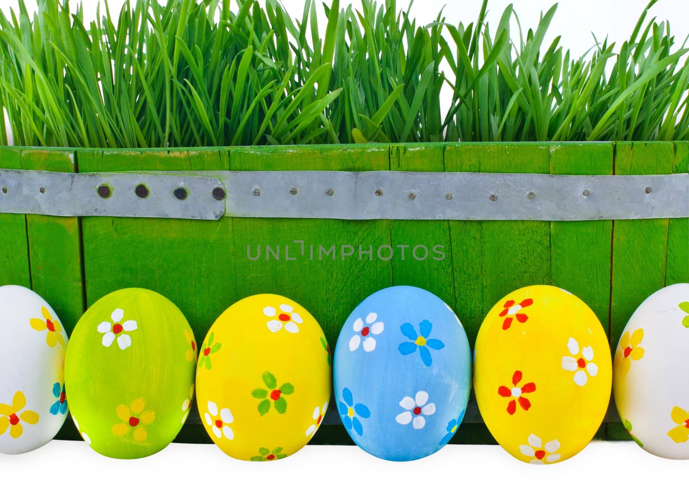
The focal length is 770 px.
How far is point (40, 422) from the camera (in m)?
0.267
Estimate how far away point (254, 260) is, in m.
0.277
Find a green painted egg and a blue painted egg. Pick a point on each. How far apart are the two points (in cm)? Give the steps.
Green painted egg: pixel (131, 373), depth ≈ 25.5 cm
Blue painted egg: pixel (402, 374), depth ≈ 24.5 cm
Gap in the image plane ≈ 8.9 cm
Depth gap = 25.5 - 24.5 = 1.0 cm
Total distance = √(gap in the image plane² + depth gap²) = √(8.9² + 1.0²) = 9.0 cm
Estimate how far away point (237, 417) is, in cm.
25.0
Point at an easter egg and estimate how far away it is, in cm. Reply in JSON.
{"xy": [541, 373], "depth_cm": 24.3}
